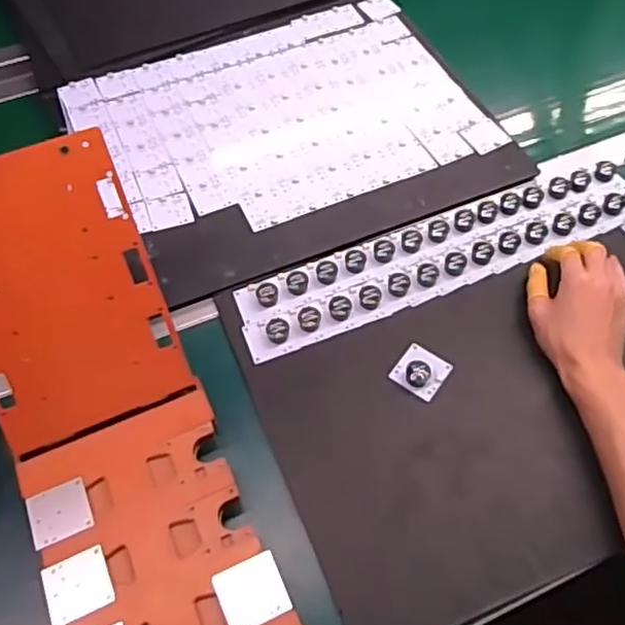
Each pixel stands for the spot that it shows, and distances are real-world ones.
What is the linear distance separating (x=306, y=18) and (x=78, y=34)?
31.2cm

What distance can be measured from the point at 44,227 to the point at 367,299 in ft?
1.02

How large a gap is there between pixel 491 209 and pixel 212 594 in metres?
0.48

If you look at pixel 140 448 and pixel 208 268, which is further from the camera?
pixel 208 268

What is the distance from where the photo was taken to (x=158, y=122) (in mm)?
774

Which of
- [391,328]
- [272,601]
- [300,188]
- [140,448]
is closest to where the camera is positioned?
[272,601]

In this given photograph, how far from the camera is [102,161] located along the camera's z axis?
0.51 meters

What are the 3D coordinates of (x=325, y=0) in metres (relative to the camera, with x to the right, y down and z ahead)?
(0.019, -0.453, 0.918)

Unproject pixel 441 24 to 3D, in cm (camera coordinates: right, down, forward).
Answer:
(26.7, -60.2, 133.3)

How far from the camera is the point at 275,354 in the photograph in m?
0.63

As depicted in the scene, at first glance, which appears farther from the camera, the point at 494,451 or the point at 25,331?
the point at 494,451

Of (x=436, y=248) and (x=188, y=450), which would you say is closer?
(x=188, y=450)

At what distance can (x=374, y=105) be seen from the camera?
0.80m

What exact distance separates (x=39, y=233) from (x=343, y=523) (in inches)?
13.44

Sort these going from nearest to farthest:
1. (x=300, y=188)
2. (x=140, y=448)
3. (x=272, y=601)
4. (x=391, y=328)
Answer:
(x=272, y=601), (x=140, y=448), (x=391, y=328), (x=300, y=188)

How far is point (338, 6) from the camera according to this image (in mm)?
893

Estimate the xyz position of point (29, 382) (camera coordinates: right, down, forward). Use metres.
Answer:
(-0.233, 0.057, 0.522)

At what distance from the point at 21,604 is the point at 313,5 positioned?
81.7 cm

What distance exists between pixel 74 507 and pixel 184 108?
49.4 cm

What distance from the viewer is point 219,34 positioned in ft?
2.83

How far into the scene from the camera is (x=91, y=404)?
539 mm

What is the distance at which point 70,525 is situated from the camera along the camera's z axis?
0.51m

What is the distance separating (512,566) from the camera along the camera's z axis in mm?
521
